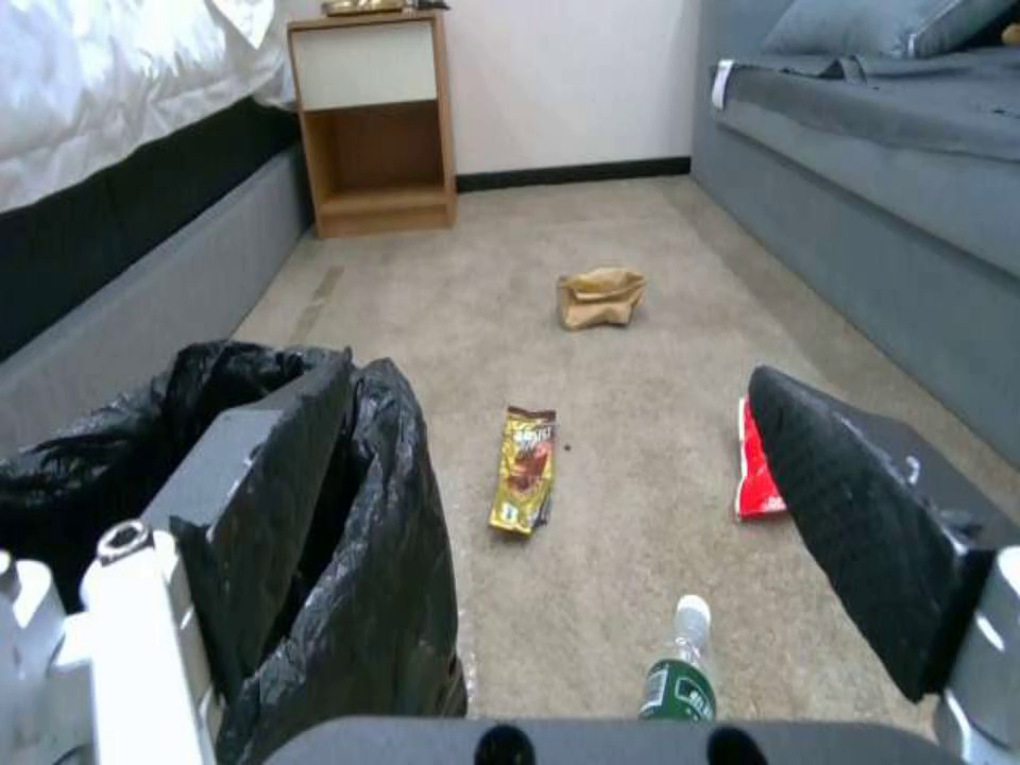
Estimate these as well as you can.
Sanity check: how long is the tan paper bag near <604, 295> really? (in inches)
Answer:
6.7 inches
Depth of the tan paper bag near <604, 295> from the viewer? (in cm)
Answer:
104.4 centimetres
